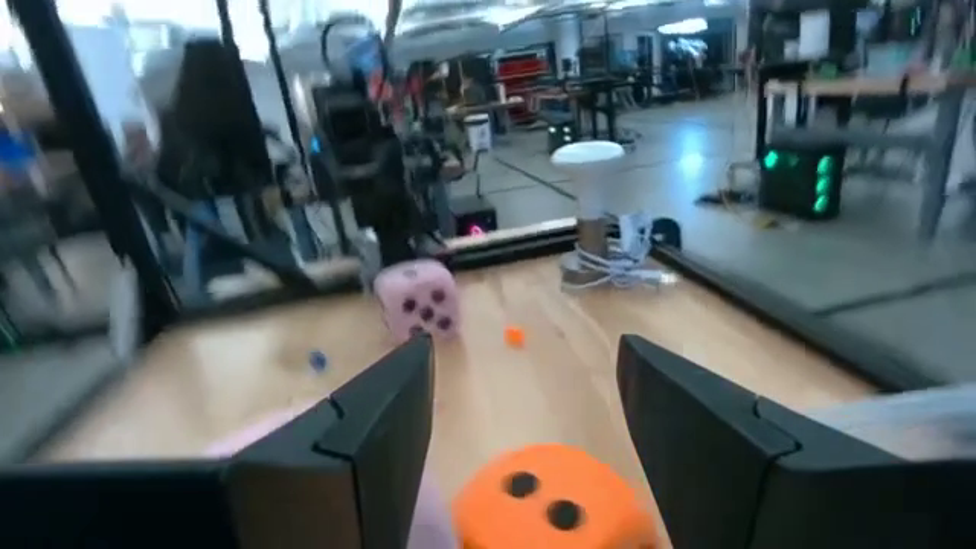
Suppose a cable pulls the pink die seen at (x=415, y=287) and the orange soft cube die seen at (x=546, y=500) toward the lens at the same speed. Does the pink die seen at (x=415, y=287) arrive first?
Answer: no
Switching sharp focus from the orange soft cube die seen at (x=546, y=500) to the pink die seen at (x=415, y=287), should the focus distance move nearer or farther?
Answer: farther
